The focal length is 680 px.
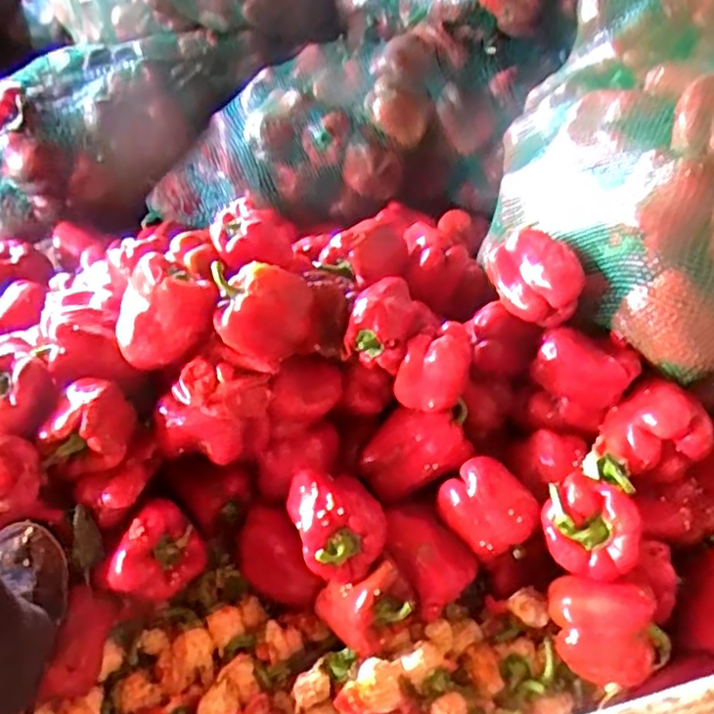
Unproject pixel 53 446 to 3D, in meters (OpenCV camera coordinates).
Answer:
(-0.301, 0.089, 0.676)

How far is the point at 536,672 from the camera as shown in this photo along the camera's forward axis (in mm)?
681

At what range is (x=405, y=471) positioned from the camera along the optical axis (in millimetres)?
744

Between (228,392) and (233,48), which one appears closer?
(228,392)

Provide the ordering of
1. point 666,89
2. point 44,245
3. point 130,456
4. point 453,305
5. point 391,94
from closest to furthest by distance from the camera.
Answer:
point 130,456 < point 666,89 < point 453,305 < point 391,94 < point 44,245

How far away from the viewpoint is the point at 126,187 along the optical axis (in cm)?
119.4

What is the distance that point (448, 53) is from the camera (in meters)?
1.136

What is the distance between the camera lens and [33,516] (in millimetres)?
680

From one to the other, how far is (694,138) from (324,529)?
545 mm

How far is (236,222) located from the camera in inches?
30.33

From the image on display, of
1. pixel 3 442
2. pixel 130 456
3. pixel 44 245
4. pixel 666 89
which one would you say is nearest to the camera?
pixel 3 442

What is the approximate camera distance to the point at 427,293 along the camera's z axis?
0.886 metres

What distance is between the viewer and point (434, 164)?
115.6 centimetres

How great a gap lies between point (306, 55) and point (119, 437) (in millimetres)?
795

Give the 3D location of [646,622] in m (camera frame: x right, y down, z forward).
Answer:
(0.257, 0.236, 0.607)

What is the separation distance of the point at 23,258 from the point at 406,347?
0.742 m

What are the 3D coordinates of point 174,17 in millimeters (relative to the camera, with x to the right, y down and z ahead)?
(-357, -665, 1335)

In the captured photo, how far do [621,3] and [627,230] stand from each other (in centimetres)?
42.0

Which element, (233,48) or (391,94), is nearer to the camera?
(391,94)

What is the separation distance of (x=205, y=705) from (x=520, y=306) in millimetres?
508

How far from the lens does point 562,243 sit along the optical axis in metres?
0.748

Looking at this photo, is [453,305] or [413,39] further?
[413,39]

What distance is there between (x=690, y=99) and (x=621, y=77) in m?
0.176
